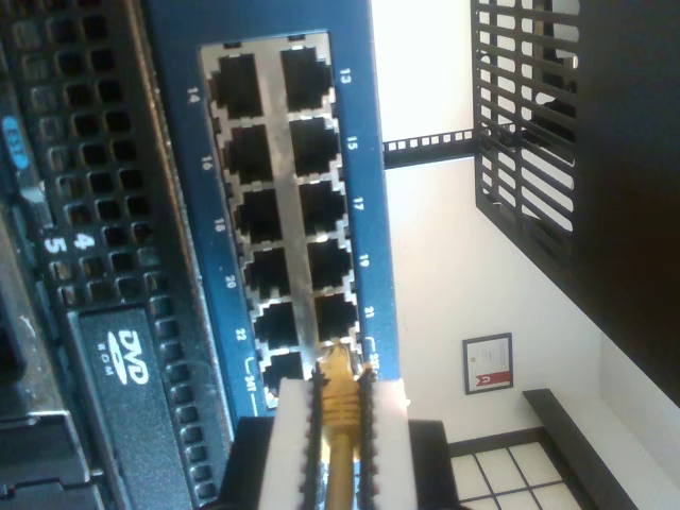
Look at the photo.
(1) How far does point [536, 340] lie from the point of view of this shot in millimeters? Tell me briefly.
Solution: About 4240 millimetres from the camera.
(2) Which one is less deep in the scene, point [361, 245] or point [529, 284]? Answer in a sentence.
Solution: It's point [361, 245].
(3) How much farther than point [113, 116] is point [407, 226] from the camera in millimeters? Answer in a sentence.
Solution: Depth difference is 3409 millimetres.
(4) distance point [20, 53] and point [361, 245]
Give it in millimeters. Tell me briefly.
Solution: About 77 millimetres, straight-line.
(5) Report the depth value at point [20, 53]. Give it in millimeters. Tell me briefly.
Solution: Roughly 113 millimetres from the viewpoint.
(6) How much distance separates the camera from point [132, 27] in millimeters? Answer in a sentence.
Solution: Its depth is about 117 millimetres.
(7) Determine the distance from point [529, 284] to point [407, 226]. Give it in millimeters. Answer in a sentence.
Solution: I get 909 millimetres.
